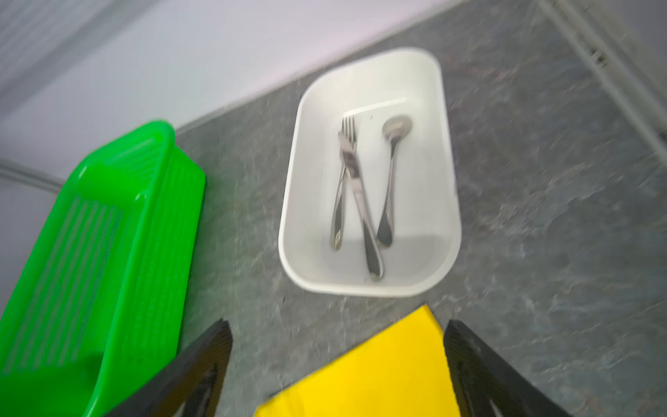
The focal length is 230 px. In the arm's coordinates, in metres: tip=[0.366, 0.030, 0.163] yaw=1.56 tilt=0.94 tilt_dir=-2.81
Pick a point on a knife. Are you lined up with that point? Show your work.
Knife: at (361, 206)
Going straight down, the gripper lands at: (403, 318)
Error right in the picture: about -0.035 m
Error up in the picture: about 0.114 m
Picture right, in the arm's axes = (cos(yaw), sin(yaw)) = (cos(1.56), sin(1.56)) = (0.011, 1.000)
Picture up, in the arm's axes = (-sin(yaw), cos(yaw)) = (-1.000, 0.011)
Move = error right * picture right + error up * picture up = -0.035 * (0.011, 1.000) + 0.114 * (-1.000, 0.011) = (-0.114, -0.034) m
Goal = tip + move = (0.366, 0.030) + (-0.114, -0.034) = (0.252, -0.004) m
Length of the move = sqrt((-0.114)^2 + (-0.034)^2) = 0.119 m
Lined up (within 0.02 m)? 0.119 >= 0.02, so no
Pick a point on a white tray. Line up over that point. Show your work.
White tray: at (292, 187)
Going straight down, the gripper lands at: (403, 318)
Error right in the picture: about -0.092 m
Error up in the picture: about 0.121 m
Picture right, in the arm's axes = (cos(yaw), sin(yaw)) = (cos(1.56), sin(1.56)) = (0.011, 1.000)
Picture up, in the arm's axes = (-sin(yaw), cos(yaw)) = (-1.000, 0.011)
Move = error right * picture right + error up * picture up = -0.092 * (0.011, 1.000) + 0.121 * (-1.000, 0.011) = (-0.122, -0.091) m
Goal = tip + move = (0.366, 0.030) + (-0.122, -0.091) = (0.244, -0.061) m
Length of the move = sqrt((-0.122)^2 + (-0.091)^2) = 0.152 m
Lined up before the move (within 0.02 m)? 0.152 >= 0.02, so no
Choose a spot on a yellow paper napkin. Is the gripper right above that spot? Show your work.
Yellow paper napkin: at (378, 372)
Going straight down, the gripper lands at: (403, 318)
Error right in the picture: about -0.028 m
Error up in the picture: about -0.042 m
Picture right, in the arm's axes = (cos(yaw), sin(yaw)) = (cos(1.56), sin(1.56)) = (0.011, 1.000)
Picture up, in the arm's axes = (-sin(yaw), cos(yaw)) = (-1.000, 0.011)
Move = error right * picture right + error up * picture up = -0.028 * (0.011, 1.000) + (-0.042) * (-1.000, 0.011) = (0.042, -0.028) m
Goal = tip + move = (0.366, 0.030) + (0.042, -0.028) = (0.408, 0.002) m
Length of the move = sqrt(0.042^2 + (-0.028)^2) = 0.050 m
Lined up (within 0.02 m)? 0.050 >= 0.02, so no
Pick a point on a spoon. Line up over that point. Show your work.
Spoon: at (391, 169)
Going straight down, the gripper lands at: (403, 318)
Error right in the picture: about 0.004 m
Error up in the picture: about 0.152 m
Picture right, in the arm's axes = (cos(yaw), sin(yaw)) = (cos(1.56), sin(1.56)) = (0.011, 1.000)
Picture up, in the arm's axes = (-sin(yaw), cos(yaw)) = (-1.000, 0.011)
Move = error right * picture right + error up * picture up = 0.004 * (0.011, 1.000) + 0.152 * (-1.000, 0.011) = (-0.152, 0.006) m
Goal = tip + move = (0.366, 0.030) + (-0.152, 0.006) = (0.214, 0.036) m
Length of the move = sqrt((-0.152)^2 + 0.006^2) = 0.152 m
Lined up before the move (within 0.02 m)? 0.152 >= 0.02, so no
